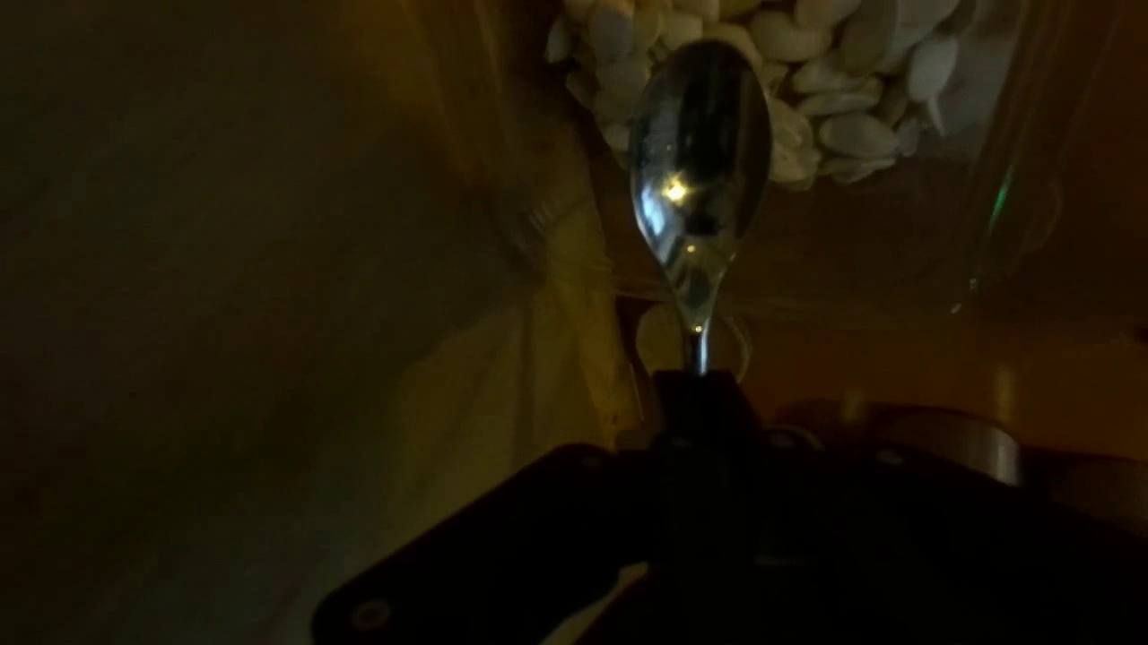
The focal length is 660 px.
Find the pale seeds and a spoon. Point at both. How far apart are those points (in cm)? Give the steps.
Pale seeds: at (852, 81), depth ≈ 16.9 cm
Spoon: at (704, 144), depth ≈ 14.7 cm
Gap across the image ≈ 4.8 cm
Depth gap = 16.9 - 14.7 = 2.2 cm
Distance = √(gap across the image² + depth gap²) = √(4.8² + 2.2²) = 5.3 cm
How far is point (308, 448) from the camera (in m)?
0.158
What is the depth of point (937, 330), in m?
0.255
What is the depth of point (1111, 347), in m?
0.233
